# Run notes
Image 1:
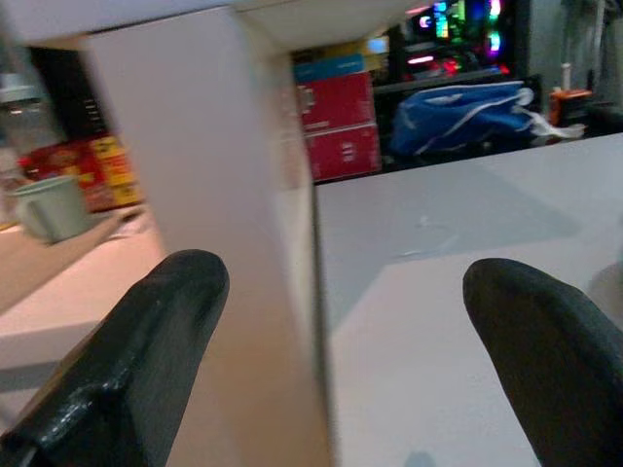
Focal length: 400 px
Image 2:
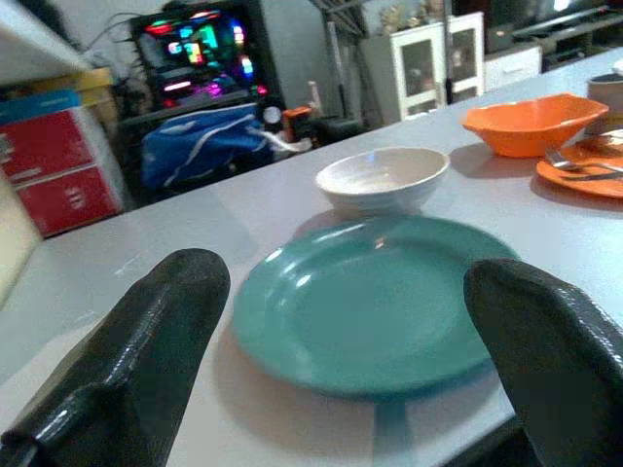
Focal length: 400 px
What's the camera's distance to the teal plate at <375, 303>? 0.323 m
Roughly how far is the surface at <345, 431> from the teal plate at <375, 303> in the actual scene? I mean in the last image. 0.114 m
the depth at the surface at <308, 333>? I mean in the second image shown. 0.305 m
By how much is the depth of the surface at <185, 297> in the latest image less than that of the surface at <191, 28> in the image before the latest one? 0.144 m
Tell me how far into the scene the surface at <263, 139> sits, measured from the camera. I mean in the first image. 0.255 m
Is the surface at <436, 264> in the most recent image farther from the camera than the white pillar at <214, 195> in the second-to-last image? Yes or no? Yes
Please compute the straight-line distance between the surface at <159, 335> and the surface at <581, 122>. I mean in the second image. 0.574 m
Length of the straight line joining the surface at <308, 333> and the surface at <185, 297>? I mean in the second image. 0.237 m
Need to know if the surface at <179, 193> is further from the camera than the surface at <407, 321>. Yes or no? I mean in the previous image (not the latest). No
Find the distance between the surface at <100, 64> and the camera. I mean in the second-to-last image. 0.230 m
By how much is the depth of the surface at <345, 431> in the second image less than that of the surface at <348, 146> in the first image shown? 0.612 m
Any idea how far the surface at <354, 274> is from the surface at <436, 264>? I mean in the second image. 0.073 m
